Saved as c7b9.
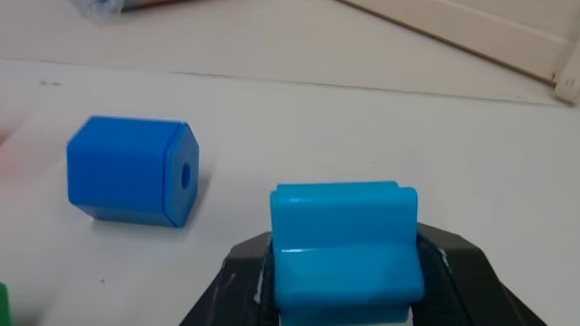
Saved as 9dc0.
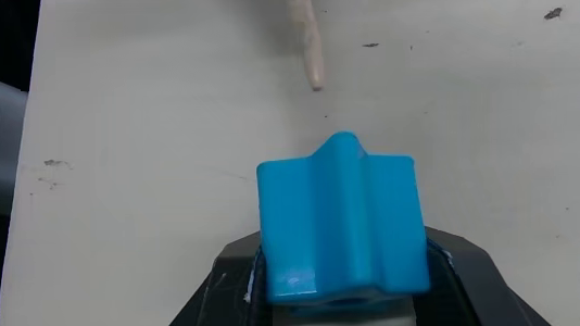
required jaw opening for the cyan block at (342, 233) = 31 mm
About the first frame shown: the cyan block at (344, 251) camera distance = 84 mm
